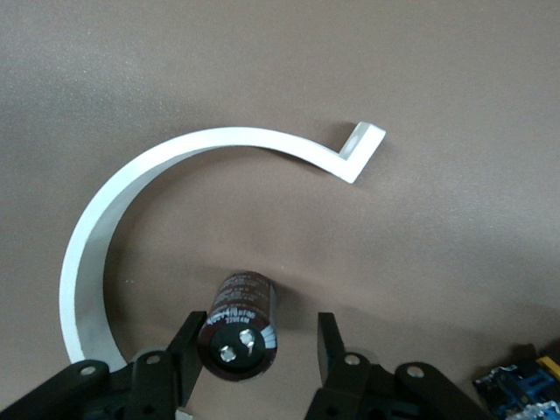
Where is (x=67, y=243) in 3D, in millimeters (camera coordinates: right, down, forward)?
(-103, 14, 162)

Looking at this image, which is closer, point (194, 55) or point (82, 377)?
point (82, 377)

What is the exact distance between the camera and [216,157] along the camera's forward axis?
15.6cm

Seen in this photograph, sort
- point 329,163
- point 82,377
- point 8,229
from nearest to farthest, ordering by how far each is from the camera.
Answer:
point 82,377 → point 329,163 → point 8,229

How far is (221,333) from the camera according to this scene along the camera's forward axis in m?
0.12

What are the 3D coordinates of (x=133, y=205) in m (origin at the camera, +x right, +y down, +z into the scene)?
(-0.070, -0.004, 0.158)

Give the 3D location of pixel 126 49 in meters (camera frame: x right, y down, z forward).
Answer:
(-0.069, -0.073, 0.148)

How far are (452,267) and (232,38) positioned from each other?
150 millimetres

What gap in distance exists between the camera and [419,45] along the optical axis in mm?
150

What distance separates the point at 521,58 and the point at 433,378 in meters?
0.14

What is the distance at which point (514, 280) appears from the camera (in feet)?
0.55

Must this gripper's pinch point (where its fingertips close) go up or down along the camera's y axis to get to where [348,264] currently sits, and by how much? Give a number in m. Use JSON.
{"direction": "up", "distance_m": 0.037}

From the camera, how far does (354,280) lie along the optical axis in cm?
16.7

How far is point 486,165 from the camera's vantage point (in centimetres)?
15.9

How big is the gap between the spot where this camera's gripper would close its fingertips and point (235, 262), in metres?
0.04

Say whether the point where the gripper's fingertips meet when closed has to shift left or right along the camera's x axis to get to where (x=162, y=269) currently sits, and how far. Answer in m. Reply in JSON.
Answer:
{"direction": "left", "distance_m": 0.048}

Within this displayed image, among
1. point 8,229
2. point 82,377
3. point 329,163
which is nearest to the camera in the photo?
point 82,377

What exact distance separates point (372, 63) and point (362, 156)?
0.05 m

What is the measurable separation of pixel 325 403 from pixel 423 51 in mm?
147

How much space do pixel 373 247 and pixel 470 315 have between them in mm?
63

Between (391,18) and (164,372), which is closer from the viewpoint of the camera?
(164,372)

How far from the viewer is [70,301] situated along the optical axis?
0.467 feet

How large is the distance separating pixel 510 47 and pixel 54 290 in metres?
0.24

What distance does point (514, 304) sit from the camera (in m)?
0.17

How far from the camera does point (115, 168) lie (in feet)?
0.52

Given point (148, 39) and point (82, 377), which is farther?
point (148, 39)

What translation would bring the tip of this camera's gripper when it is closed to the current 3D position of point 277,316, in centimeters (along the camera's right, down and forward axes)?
(0.8, -1.1, 0.5)
